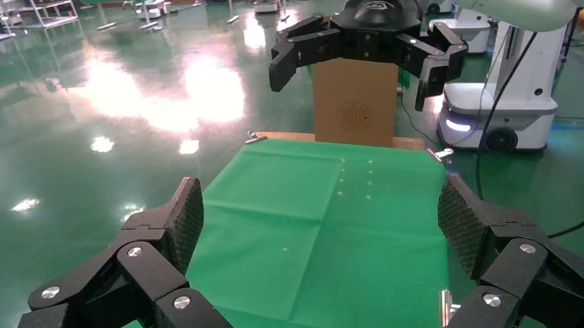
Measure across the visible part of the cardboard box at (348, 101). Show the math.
Real span ≈ 43.1 cm
Opposite edges: (314, 99), (396, 104)
Apparent span = sqrt((396 - 314)^2 + (104 - 99)^2) = 82 px
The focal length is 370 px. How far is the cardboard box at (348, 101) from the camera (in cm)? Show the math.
Depth = focal length * real span / apparent span = 370 * 43.1 / 82 = 194.5 cm
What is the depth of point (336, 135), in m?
2.083
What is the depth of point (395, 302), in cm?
65.6
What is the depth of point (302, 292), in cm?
67.7
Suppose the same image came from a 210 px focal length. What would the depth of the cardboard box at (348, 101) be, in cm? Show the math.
Depth = focal length * real span / apparent span = 210 * 43.1 / 82 = 110.4 cm
